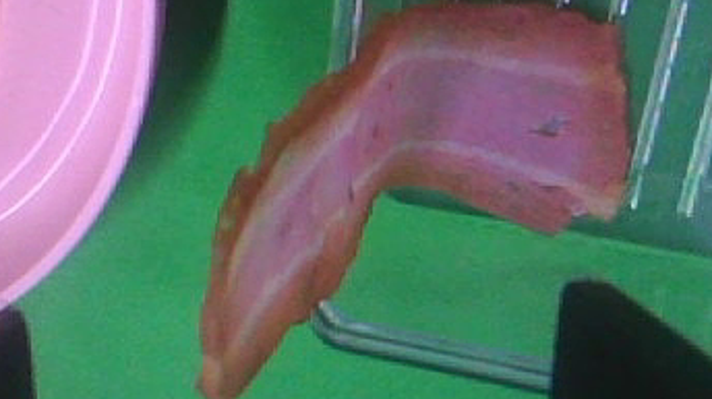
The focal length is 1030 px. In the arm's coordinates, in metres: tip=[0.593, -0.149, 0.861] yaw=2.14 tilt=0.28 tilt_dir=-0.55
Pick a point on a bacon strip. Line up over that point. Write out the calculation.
Bacon strip: at (491, 104)
Spot straight below the gripper: (349, 144)
Offset right in the image ≈ 0.022 m
Offset up in the image ≈ -0.016 m (measured parallel to the ground, though from here the point appears above the landing spot)
Image right, in the arm's axes = (cos(yaw), sin(yaw)) = (cos(2.14), sin(2.14)) = (-0.539, 0.842)
Image up, in the arm's axes = (-sin(yaw), cos(yaw)) = (-0.842, -0.539)
Move = offset right × image right + offset up × image up = 0.022 × (-0.539, 0.842) + (-0.016) × (-0.842, -0.539) = (0.002, 0.027) m
New position = tip + move = (0.593, -0.149) + (0.002, 0.027) = (0.595, -0.122) m
Length of the move = √(0.002² + 0.027²) = 0.027 m
Lined up before the move (within 0.02 m)? 0.027 ≥ 0.02, so no
